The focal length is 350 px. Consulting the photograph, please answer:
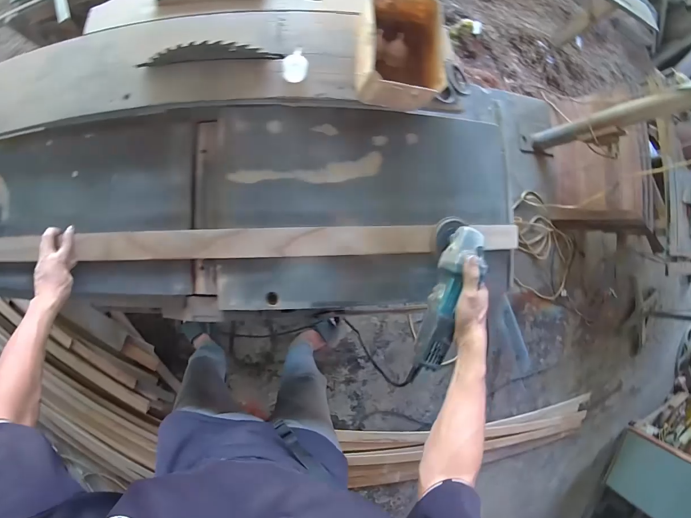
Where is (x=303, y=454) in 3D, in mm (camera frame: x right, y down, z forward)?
(-61, 321, 509)

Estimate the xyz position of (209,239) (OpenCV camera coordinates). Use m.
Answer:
(-0.228, -0.031, 0.559)

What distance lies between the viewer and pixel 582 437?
5.825ft

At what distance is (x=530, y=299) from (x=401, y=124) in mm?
1371

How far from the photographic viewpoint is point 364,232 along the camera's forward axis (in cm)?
60.1

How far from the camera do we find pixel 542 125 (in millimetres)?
1583

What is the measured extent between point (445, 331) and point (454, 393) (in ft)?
0.368

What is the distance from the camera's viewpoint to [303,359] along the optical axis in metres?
1.189

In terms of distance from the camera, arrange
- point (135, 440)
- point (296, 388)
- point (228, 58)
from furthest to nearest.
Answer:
point (135, 440), point (296, 388), point (228, 58)

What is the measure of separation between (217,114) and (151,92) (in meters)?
0.132

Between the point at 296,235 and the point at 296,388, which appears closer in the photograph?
the point at 296,235

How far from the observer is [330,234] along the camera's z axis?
59.3cm

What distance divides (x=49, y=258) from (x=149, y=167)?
0.247 metres

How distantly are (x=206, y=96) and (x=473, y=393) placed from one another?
0.655m

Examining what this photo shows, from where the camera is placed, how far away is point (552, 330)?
1676 mm

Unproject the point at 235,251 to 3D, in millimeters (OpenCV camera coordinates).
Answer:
(-185, -13, 571)

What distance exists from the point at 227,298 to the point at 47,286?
32.1 centimetres

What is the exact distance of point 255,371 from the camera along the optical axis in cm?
135.1

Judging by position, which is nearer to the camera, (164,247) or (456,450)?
(456,450)

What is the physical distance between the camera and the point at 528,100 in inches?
58.51

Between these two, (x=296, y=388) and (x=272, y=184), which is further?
(x=296, y=388)

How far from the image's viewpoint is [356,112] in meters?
0.612

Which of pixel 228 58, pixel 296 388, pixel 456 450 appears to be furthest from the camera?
pixel 296 388
